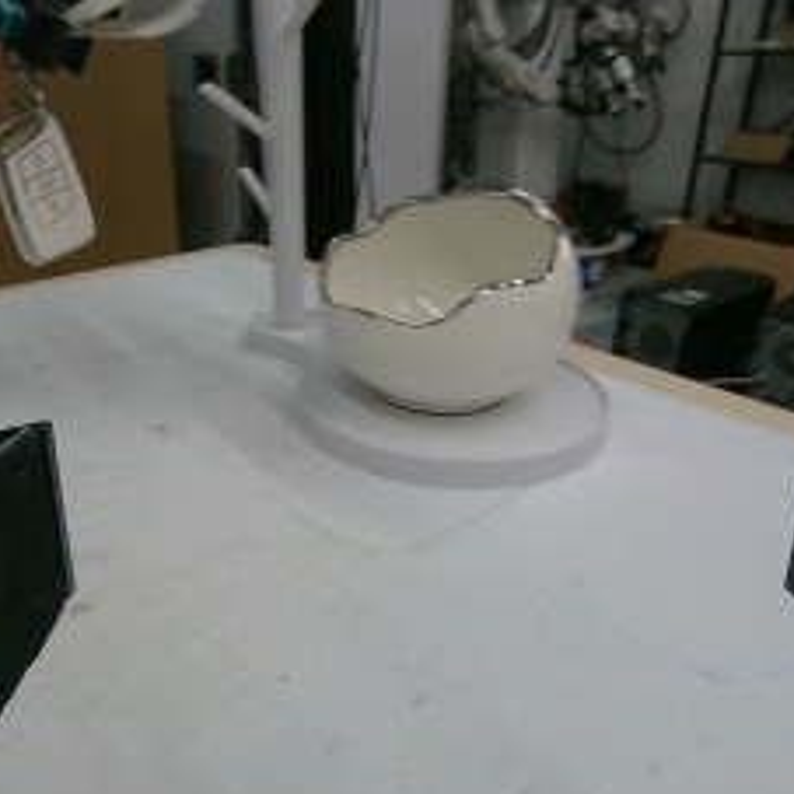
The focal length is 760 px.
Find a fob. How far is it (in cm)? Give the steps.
Pixel: (40, 187)
Edges: (14, 121), (63, 252)
Span in the image = √((63 − 14)² + (252 − 121)²) = 140 px
True span ≈ 5.9 cm
Depth = focal length × true span / span in the image = 760 × 5.9 / 140 = 32.0 cm
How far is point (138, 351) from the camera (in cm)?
51.3
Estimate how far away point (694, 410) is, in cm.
42.8
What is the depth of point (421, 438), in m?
0.367
